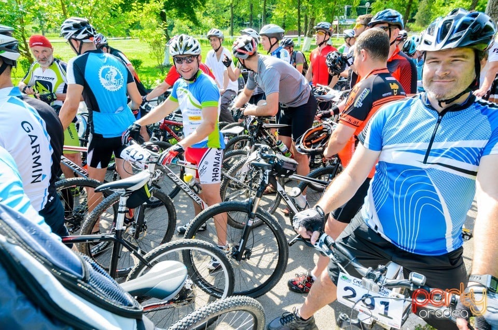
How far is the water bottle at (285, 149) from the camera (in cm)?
428.1
